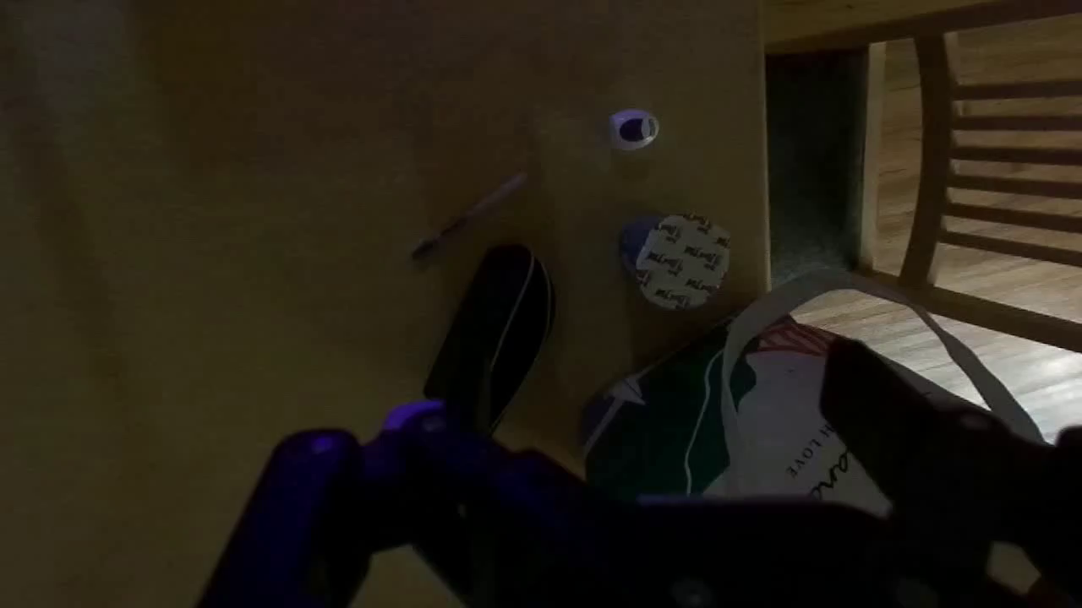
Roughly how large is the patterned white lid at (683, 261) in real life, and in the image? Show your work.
Physical size ≈ 9.4 cm
Edge pixels: (662, 306), (704, 218)
Apparent size = sqrt((704 - 662)^2 + (306 - 218)^2) = 98 px
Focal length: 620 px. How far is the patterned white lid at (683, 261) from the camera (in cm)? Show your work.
Distance = focal length * physical size / apparent size = 620 * 9.4 / 98 = 59.5 cm
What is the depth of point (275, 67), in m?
0.549
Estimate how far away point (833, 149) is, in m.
1.066
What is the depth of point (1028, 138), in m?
0.891
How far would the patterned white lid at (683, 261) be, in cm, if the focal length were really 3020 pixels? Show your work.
Distance = focal length * physical size / apparent size = 3020 * 9.4 / 98 = 289.7 cm
